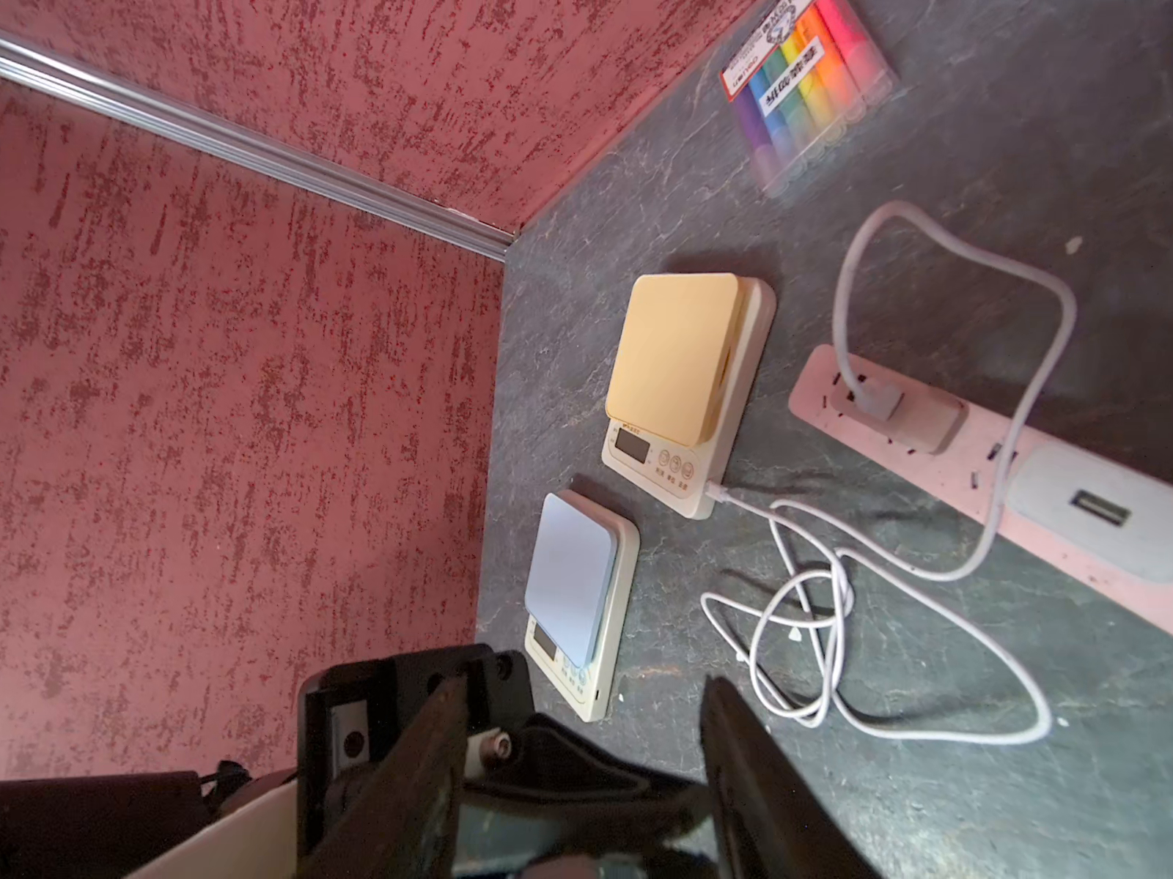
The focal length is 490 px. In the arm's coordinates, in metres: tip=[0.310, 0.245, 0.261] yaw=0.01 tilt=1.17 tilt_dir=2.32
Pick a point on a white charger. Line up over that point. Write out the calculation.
White charger: at (1115, 518)
Spot straight below the gripper: (1002, 651)
Offset right in the image ≈ 0.047 m
Offset up in the image ≈ 0.042 m
Image right, in the arm's axes = (cos(yaw), sin(yaw)) = (cos(0.01), sin(0.01)) = (1.000, 0.010)
Image up, in the arm's axes = (-sin(yaw), cos(yaw)) = (-0.010, 1.000)
Move = offset right × image right + offset up × image up = 0.047 × (1.000, 0.010) + 0.042 × (-0.010, 1.000) = (0.047, 0.042) m
Target = tip + move = (0.310, 0.245) + (0.047, 0.042) = (0.357, 0.287) m
Length of the move = √(0.047² + 0.042²) = 0.063 m
Lined up already (within 0.02 m)? 0.063 ≥ 0.02, so no
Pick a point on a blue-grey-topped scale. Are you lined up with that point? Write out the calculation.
Blue-grey-topped scale: at (572, 601)
Spot straight below the gripper: (1002, 651)
Offset right in the image ≈ -0.334 m
Offset up in the image ≈ 0.007 m
Image right, in the arm's axes = (cos(yaw), sin(yaw)) = (cos(0.01), sin(0.01)) = (1.000, 0.010)
Image up, in the arm's axes = (-sin(yaw), cos(yaw)) = (-0.010, 1.000)
Move = offset right × image right + offset up × image up = -0.334 × (1.000, 0.010) + 0.007 × (-0.010, 1.000) = (-0.334, 0.004) m
Target = tip + move = (0.310, 0.245) + (-0.334, 0.004) = (-0.024, 0.249) m
Length of the move = √((-0.334)² + 0.004²) = 0.334 m
Lined up (within 0.02 m)? 0.334 ≥ 0.02, so no
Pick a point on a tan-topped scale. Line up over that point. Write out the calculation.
Tan-topped scale: at (681, 365)
Spot straight below the gripper: (1002, 651)
Offset right in the image ≈ -0.175 m
Offset up in the image ≈ 0.180 m
Image right, in the arm's axes = (cos(yaw), sin(yaw)) = (cos(0.01), sin(0.01)) = (1.000, 0.010)
Image up, in the arm's axes = (-sin(yaw), cos(yaw)) = (-0.010, 1.000)
Move = offset right × image right + offset up × image up = -0.175 × (1.000, 0.010) + 0.180 × (-0.010, 1.000) = (-0.177, 0.178) m
Target = tip + move = (0.310, 0.245) + (-0.177, 0.178) = (0.133, 0.423) m
Length of the move = √((-0.177)² + 0.178²) = 0.251 m
Lined up already (within 0.02 m)? 0.251 ≥ 0.02, so no
